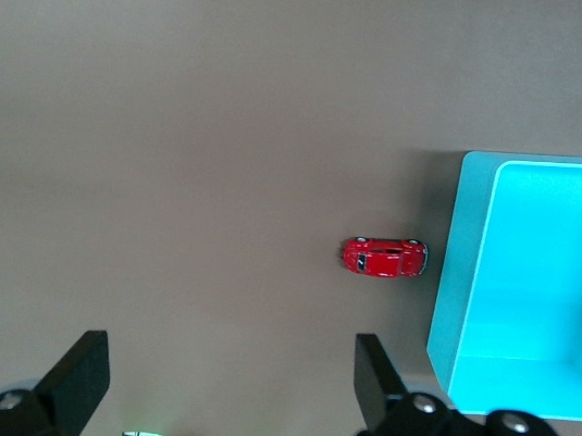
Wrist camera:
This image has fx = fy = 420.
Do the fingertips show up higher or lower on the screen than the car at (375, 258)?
lower

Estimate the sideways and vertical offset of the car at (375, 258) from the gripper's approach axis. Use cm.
15.7 centimeters right and 7.0 centimeters down

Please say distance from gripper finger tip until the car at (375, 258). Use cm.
40.2 centimeters

